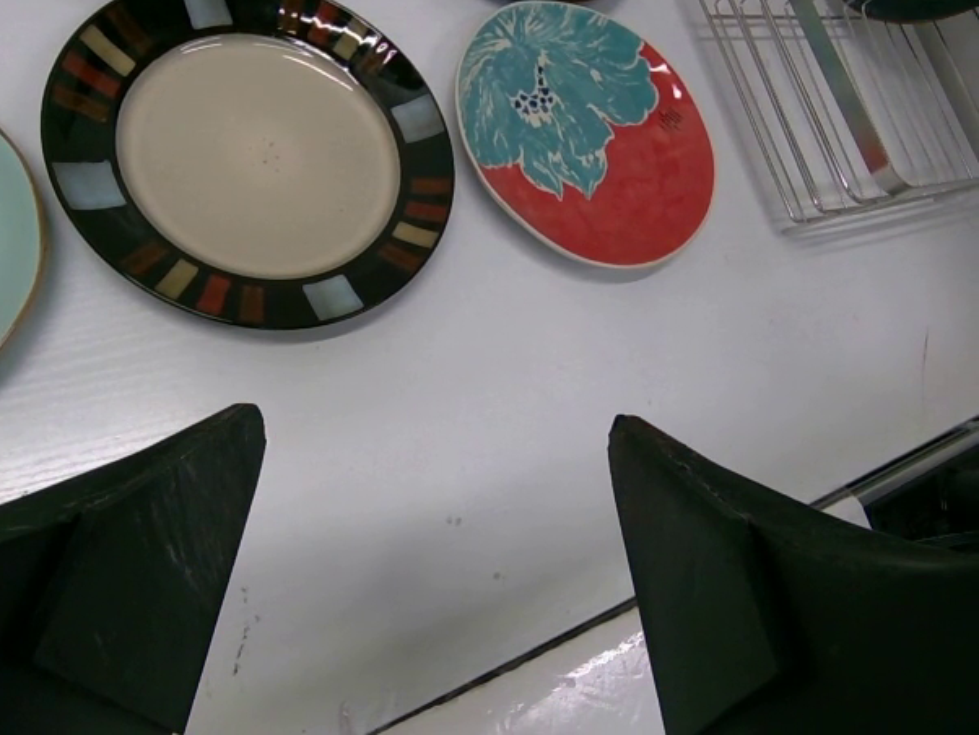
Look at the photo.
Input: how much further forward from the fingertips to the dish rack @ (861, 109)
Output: ~330 millimetres.
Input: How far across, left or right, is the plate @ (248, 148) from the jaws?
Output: 118 millimetres to the left.
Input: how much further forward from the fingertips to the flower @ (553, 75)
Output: ~376 millimetres.
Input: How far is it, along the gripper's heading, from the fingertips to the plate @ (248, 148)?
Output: ~241 millimetres.
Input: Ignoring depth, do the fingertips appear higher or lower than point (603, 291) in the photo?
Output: Lower.
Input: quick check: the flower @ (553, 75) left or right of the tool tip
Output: Right.
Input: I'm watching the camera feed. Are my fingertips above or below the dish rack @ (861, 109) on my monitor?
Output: Below.
